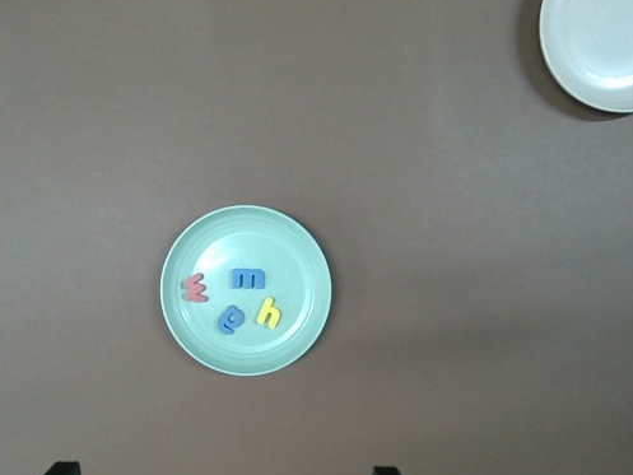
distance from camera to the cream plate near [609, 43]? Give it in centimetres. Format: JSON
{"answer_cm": 54.9}
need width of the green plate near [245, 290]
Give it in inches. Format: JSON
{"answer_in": 8.0}
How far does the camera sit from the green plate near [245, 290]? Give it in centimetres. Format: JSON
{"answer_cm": 59.7}
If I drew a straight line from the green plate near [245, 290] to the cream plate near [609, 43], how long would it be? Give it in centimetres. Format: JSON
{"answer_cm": 49.6}
